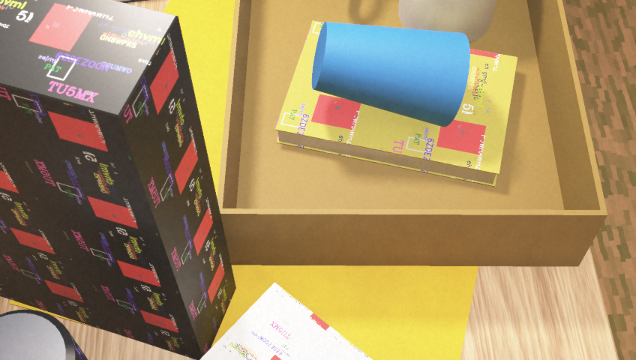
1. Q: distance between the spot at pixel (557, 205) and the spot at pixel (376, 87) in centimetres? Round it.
My estimate is 17 centimetres.
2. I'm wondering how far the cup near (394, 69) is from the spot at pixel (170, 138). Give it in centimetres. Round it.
~24 centimetres
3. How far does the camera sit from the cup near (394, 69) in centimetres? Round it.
Approximately 59 centimetres.
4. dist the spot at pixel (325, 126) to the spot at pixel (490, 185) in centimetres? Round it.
I get 14 centimetres.
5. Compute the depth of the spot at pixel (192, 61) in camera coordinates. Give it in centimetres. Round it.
72 centimetres or so.
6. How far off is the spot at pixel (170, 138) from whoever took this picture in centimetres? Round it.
It's 39 centimetres away.
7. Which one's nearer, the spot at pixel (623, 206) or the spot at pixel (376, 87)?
the spot at pixel (376, 87)
